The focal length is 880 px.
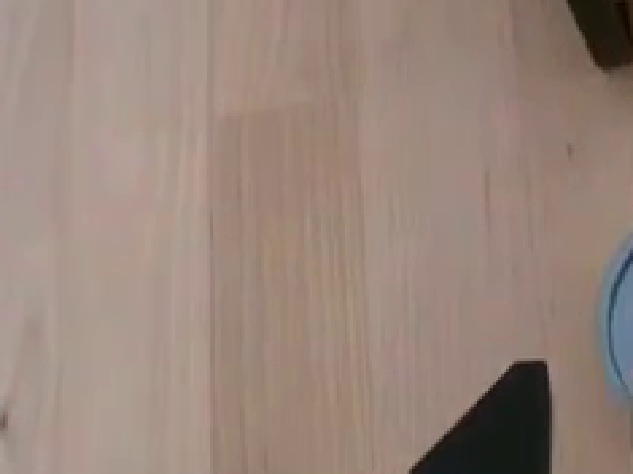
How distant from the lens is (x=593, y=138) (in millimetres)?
226

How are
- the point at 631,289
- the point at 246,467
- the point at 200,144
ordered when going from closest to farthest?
the point at 631,289
the point at 246,467
the point at 200,144

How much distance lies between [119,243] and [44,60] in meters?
0.070

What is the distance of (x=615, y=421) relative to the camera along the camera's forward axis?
0.206 m

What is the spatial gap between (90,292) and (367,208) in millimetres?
86

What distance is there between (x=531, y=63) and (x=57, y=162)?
14.8 cm

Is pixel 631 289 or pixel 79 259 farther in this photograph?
pixel 79 259

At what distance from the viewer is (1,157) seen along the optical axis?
0.297 metres

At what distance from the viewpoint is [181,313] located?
10.22 inches

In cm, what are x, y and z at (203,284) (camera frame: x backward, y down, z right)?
(-25.9, 1.4, -3.0)

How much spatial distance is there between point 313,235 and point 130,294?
5.7 cm

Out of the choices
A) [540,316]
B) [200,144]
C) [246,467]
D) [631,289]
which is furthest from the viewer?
[200,144]

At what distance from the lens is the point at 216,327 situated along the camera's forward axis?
0.834 ft

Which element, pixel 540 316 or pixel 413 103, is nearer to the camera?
pixel 540 316

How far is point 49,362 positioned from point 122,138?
0.069 meters

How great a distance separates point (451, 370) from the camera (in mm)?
225

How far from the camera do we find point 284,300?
0.249 meters

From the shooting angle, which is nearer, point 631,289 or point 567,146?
point 631,289

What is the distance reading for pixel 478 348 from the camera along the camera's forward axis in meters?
0.224

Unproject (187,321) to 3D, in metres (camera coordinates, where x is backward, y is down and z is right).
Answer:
(-0.258, 0.024, -0.034)

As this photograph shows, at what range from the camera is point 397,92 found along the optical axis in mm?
252

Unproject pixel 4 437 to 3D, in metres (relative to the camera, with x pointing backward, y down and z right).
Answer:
(-0.271, 0.058, -0.086)

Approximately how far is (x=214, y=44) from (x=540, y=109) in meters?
0.104
